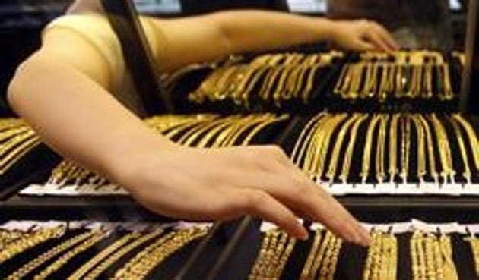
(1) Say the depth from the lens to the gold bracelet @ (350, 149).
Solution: The gold bracelet @ (350, 149) sits about 1.55 meters away.
